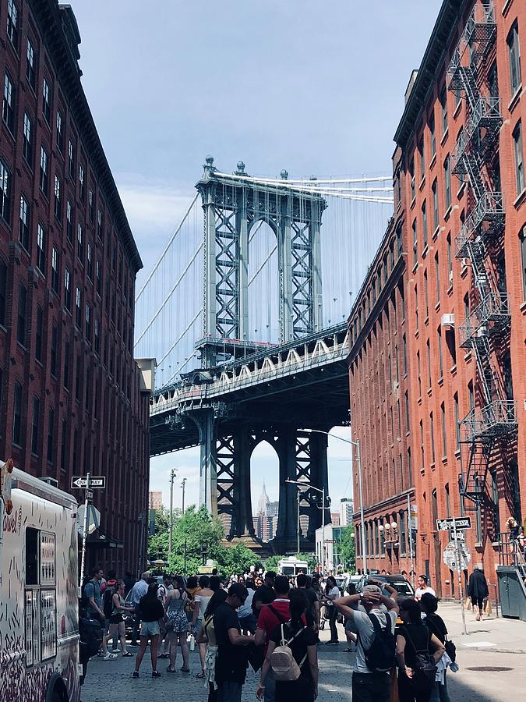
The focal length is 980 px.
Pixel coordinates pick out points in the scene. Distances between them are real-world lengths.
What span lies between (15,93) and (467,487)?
22954 mm

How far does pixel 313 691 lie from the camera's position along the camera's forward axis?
9414mm

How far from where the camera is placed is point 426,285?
165ft

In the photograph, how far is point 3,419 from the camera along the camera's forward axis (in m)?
32.0

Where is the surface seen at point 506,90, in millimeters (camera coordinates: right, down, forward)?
(8733, -9362, 35031)

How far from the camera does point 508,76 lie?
115 ft

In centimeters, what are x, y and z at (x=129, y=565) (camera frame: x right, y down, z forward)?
(-938, 1511, 6862)

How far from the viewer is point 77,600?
11750 mm

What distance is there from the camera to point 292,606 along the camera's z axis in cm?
946

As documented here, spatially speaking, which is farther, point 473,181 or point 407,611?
point 473,181

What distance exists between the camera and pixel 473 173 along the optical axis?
3822cm

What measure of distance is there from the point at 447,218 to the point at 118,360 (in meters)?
26.3

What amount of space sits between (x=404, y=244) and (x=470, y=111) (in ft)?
56.3

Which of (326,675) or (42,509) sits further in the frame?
(326,675)

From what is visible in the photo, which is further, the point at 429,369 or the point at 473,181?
the point at 429,369

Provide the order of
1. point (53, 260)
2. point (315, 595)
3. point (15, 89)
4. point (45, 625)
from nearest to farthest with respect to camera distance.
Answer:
point (45, 625) → point (315, 595) → point (15, 89) → point (53, 260)

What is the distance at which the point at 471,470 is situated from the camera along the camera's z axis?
131 feet

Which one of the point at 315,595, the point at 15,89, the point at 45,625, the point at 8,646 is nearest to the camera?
the point at 8,646

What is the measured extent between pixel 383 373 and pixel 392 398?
4845 mm

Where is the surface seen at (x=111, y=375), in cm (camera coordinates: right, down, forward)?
(-920, 149, 5934)

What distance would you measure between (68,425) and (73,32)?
18.9 m

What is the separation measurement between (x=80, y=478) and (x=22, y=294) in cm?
1472

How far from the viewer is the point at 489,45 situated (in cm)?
3772
